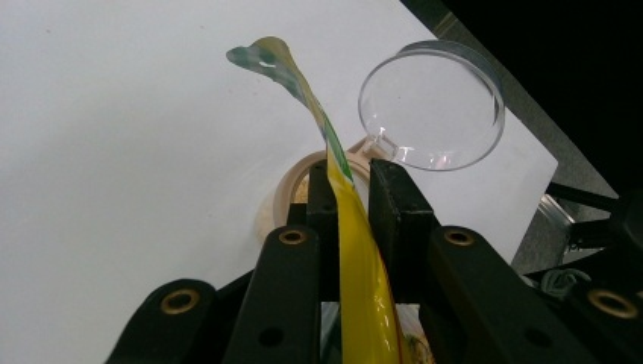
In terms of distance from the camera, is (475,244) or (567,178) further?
(567,178)

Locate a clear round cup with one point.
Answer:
(432, 106)

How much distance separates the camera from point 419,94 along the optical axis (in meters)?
0.192

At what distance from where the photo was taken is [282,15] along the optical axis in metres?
0.343

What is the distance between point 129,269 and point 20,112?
5.58 inches

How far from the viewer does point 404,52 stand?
167 millimetres

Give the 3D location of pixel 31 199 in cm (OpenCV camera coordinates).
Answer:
(-20.6, 1.2, 23.2)

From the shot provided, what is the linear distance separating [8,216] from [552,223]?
1686 millimetres

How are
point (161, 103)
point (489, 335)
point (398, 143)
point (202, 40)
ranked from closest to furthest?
point (489, 335), point (398, 143), point (161, 103), point (202, 40)

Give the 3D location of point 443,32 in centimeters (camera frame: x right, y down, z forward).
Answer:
(50.3, -61.8, 135.1)

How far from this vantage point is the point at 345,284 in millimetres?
77

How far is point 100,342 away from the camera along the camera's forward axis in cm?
22.5

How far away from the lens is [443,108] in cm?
18.7

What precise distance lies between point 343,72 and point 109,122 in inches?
8.80

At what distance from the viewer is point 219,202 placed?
0.276 metres

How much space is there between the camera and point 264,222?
0.284 m

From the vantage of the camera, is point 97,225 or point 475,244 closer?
point 475,244

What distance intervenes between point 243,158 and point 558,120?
1325mm
